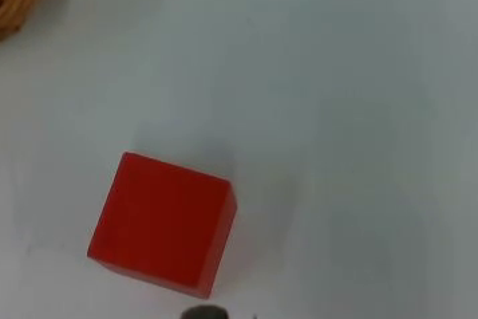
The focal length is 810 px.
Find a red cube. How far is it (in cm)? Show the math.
Pixel: (164, 223)
Edge pixels: (146, 280), (182, 166)
Apparent size = √((182 - 146)² + (280 - 166)²) = 120 px
Real size ≈ 5.1 cm
Depth = focal length · real size / apparent size = 810 · 5.1 / 120 = 34.4 cm
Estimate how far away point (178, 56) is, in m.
0.42
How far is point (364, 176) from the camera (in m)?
0.40
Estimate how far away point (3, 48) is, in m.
0.43
